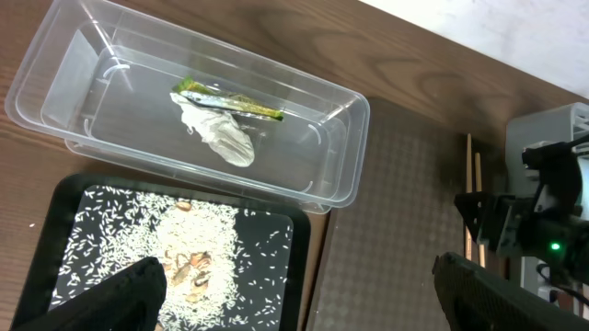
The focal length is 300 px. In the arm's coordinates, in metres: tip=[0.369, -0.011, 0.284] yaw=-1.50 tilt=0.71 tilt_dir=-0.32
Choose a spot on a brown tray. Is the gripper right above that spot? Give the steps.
Brown tray: pixel (396, 211)
Going straight down, the gripper lands at: (221, 236)
Offset right in the image ~ 0.249 m
Offset up in the image ~ 0.033 m
Image right, in the arm's axes = (cos(yaw), sin(yaw)) = (cos(-1.50), sin(-1.50)) = (0.071, -0.997)
Image up, in the arm's axes = (-sin(yaw), cos(yaw)) = (0.997, 0.071)
Move = offset right * image right + offset up * image up = 0.249 * (0.071, -0.997) + 0.033 * (0.997, 0.071) = (0.051, -0.246) m
Target = tip + move = (0.369, -0.011) + (0.051, -0.246) = (0.420, -0.257) m
Distance to move = sqrt(0.051**2 + (-0.246)**2) = 0.251 m
Lined up (within 0.02 m)? 0.251 >= 0.02, so no
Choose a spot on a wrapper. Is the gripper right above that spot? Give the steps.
Wrapper: pixel (230, 104)
Going straight down, the gripper lands at: (221, 236)
Offset right in the image ~ -0.001 m
Offset up in the image ~ 0.153 m
Image right, in the arm's axes = (cos(yaw), sin(yaw)) = (cos(-1.50), sin(-1.50)) = (0.071, -0.997)
Image up, in the arm's axes = (-sin(yaw), cos(yaw)) = (0.997, 0.071)
Move = offset right * image right + offset up * image up = -0.001 * (0.071, -0.997) + 0.153 * (0.997, 0.071) = (0.152, 0.012) m
Target = tip + move = (0.369, -0.011) + (0.152, 0.012) = (0.521, 0.001) m
Distance to move = sqrt(0.152**2 + 0.012**2) = 0.152 m
Lined up (within 0.02 m)? 0.152 >= 0.02, so no
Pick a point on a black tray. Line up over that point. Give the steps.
Black tray: pixel (56, 240)
Going straight down, the gripper lands at: (221, 236)
Offset right in the image ~ -0.169 m
Offset up in the image ~ -0.005 m
Image right, in the arm's axes = (cos(yaw), sin(yaw)) = (cos(-1.50), sin(-1.50)) = (0.071, -0.997)
Image up, in the arm's axes = (-sin(yaw), cos(yaw)) = (0.997, 0.071)
Move = offset right * image right + offset up * image up = -0.169 * (0.071, -0.997) + (-0.005) * (0.997, 0.071) = (-0.017, 0.168) m
Target = tip + move = (0.369, -0.011) + (-0.017, 0.168) = (0.352, 0.157) m
Distance to move = sqrt((-0.017)**2 + 0.168**2) = 0.169 m
Lined up to begin with (within 0.02 m)? 0.169 >= 0.02, so no
